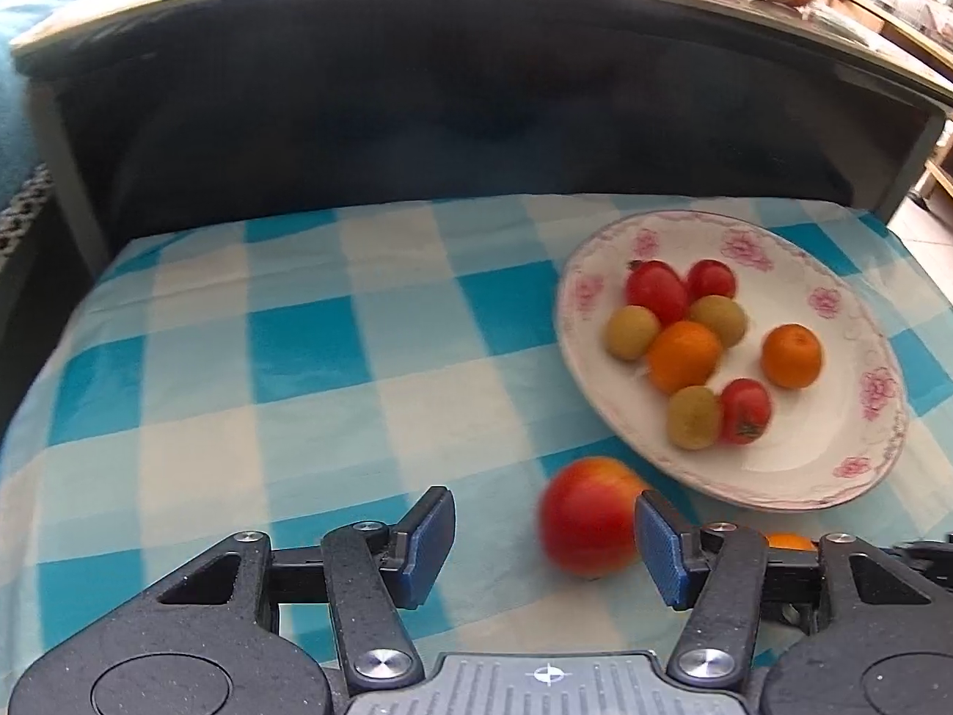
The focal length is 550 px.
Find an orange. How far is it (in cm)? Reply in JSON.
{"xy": [686, 354], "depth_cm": 22.8}
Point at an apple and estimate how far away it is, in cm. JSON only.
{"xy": [588, 503], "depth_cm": 17.7}
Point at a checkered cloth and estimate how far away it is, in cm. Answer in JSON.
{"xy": [286, 377], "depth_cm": 22.3}
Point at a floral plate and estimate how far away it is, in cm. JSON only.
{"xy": [833, 440], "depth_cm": 24.2}
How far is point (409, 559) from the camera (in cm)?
9.8
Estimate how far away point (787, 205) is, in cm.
38.2
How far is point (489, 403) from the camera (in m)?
0.24
